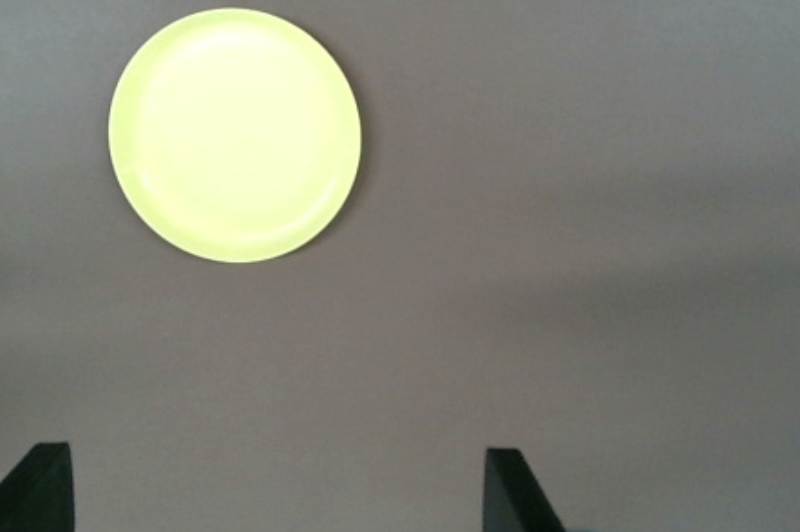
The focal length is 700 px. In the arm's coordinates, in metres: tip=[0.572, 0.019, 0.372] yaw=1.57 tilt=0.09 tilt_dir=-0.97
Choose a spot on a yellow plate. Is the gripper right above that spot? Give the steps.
Yellow plate: pixel (234, 133)
Where the gripper would land: (350, 206)
Error right in the picture ≈ -0.086 m
Error up in the picture ≈ 0.057 m
Picture right, in the arm's axes = (cos(yaw), sin(yaw)) = (cos(1.57), sin(1.57)) = (0.001, 1.000)
Picture up, in the arm's axes = (-sin(yaw), cos(yaw)) = (-1.000, 0.001)
Move = error right * picture right + error up * picture up = -0.086 * (0.001, 1.000) + 0.057 * (-1.000, 0.001) = (-0.057, -0.086) m
Goal = tip + move = (0.572, 0.019) + (-0.057, -0.086) = (0.515, -0.067) m
Distance to move = sqrt((-0.057)^2 + (-0.086)^2) = 0.103 m
Lined up (within 0.02 m)? 0.103 >= 0.02, so no
